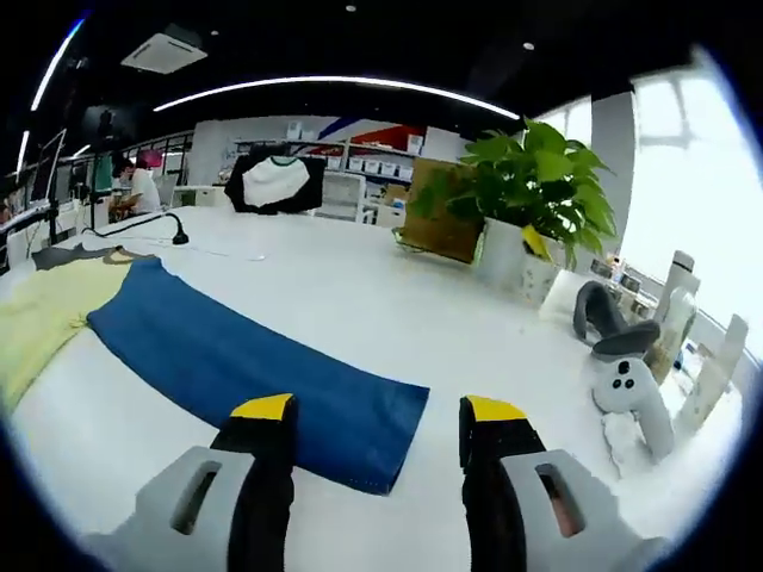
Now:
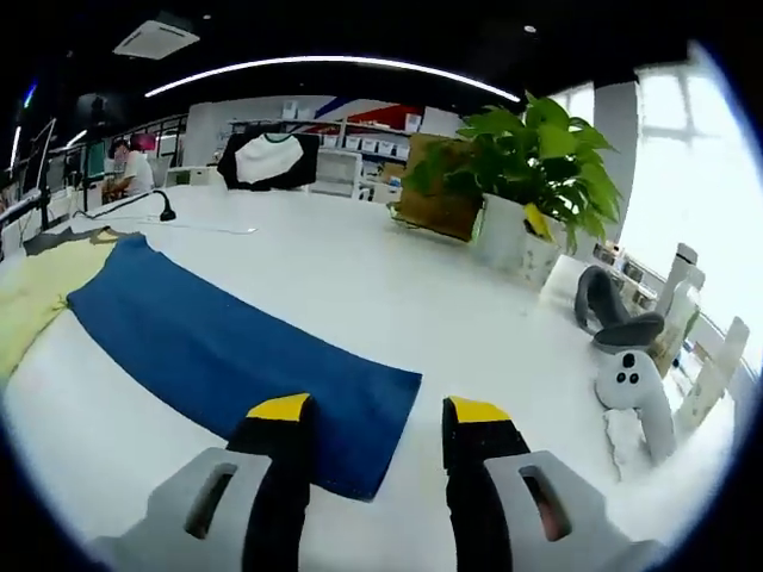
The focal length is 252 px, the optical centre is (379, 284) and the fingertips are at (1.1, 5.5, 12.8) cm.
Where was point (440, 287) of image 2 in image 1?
[444, 309]
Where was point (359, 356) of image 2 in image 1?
[372, 373]
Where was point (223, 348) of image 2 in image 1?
[247, 366]
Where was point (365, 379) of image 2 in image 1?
[378, 392]
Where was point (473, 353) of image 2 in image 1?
[475, 367]
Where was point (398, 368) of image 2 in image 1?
[408, 383]
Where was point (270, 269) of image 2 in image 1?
[284, 294]
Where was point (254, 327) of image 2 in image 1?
[274, 347]
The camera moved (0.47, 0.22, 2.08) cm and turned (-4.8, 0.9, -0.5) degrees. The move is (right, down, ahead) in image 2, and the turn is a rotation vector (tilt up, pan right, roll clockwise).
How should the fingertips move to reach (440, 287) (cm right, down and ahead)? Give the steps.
Same point in image 1: (444, 309)
Lens distortion: small
Without the rotation = (444, 309) rotated by (4.8, -0.9, 0.5) degrees = (439, 288)
Parallax in x = 439 - 440 = -1 px, too small to triangulate
Depth by eye: about 30.2 cm
Right of the camera: about 7.5 cm
Down from the camera: about 0.4 cm
Offset = (right, down, depth) - fingertips = (7.5, 0.4, 30.2) - (1.1, 5.5, 12.8) = (6.4, -5.1, 17.4) cm
Would the fingertips close on that exact spot? no
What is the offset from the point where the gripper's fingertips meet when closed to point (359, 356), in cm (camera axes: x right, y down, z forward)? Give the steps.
Same point in image 1: (372, 373)
Lens distortion: small
Without the rotation = (372, 373) rotated by (4.8, -0.9, 0.5) degrees = (368, 350)
Parallax in x = 368 - 359 = 9 px, too small to triangulate
Depth by eye: about 16.1 cm
Right of the camera: about -1.3 cm
Down from the camera: about 4.8 cm
Offset = (right, down, depth) - fingertips = (-1.3, 4.8, 16.1) - (1.1, 5.5, 12.8) = (-2.4, -0.7, 3.3) cm
Would the fingertips close on that exact spot? no
